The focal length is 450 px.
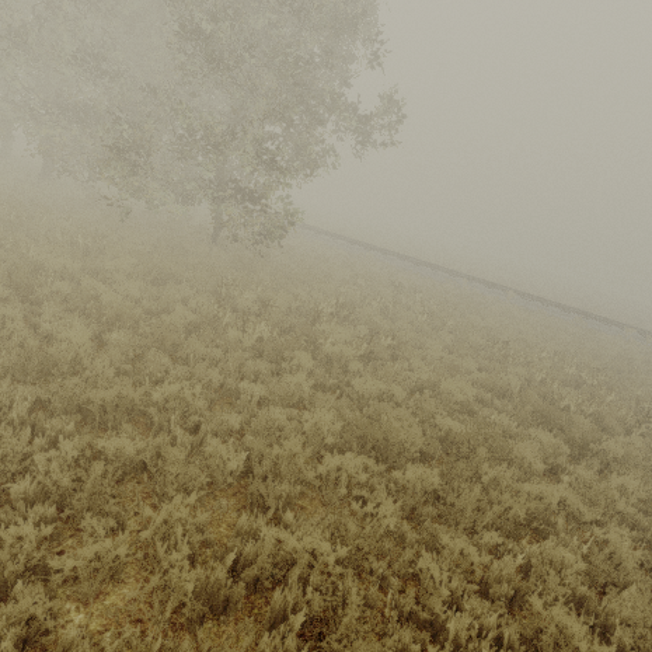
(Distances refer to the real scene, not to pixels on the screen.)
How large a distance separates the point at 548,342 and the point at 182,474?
51.6ft

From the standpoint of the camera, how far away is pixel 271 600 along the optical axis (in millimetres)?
4185

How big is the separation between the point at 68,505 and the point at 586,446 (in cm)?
848

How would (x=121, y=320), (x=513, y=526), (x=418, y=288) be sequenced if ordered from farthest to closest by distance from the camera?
(x=418, y=288)
(x=121, y=320)
(x=513, y=526)

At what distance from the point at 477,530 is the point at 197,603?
11.0 ft

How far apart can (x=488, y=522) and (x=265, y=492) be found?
2.78 m

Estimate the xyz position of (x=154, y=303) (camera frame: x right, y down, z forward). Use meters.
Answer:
(-3.58, -0.50, 9.54)

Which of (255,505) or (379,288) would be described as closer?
(255,505)

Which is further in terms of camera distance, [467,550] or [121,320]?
[121,320]

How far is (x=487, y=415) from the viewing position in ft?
28.8

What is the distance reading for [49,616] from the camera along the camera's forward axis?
3249mm

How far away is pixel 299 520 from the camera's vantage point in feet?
16.5

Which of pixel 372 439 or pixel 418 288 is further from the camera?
pixel 418 288

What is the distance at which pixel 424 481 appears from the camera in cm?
564

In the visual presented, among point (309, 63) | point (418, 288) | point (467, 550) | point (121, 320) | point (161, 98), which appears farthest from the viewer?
point (418, 288)

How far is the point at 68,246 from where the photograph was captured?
11319 millimetres

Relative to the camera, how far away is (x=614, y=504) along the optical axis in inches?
259

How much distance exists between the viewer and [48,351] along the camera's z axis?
6221 mm

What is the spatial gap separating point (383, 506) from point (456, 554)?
88cm

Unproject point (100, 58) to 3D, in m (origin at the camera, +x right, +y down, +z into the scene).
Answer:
(-6.71, -8.00, 13.09)

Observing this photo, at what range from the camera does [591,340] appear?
20181 mm

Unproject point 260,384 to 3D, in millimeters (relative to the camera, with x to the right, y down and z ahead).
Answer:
(-1002, 883, 7015)

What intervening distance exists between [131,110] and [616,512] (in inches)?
721
